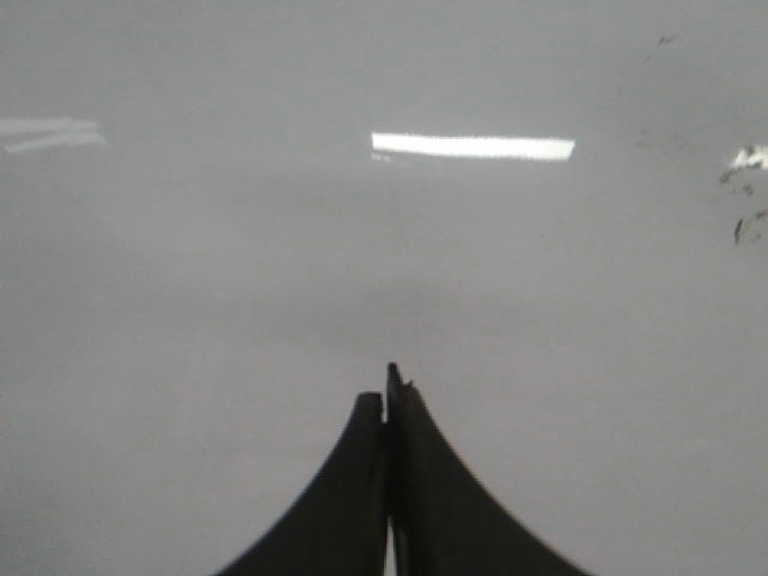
Is the whiteboard seen at 241,301 further left than the gripper is? Reply YES or NO.

YES

Is the gripper going to be short of the whiteboard seen at 241,301 even after moving 55 centimetres in the direction it points? Reply YES or NO.

NO

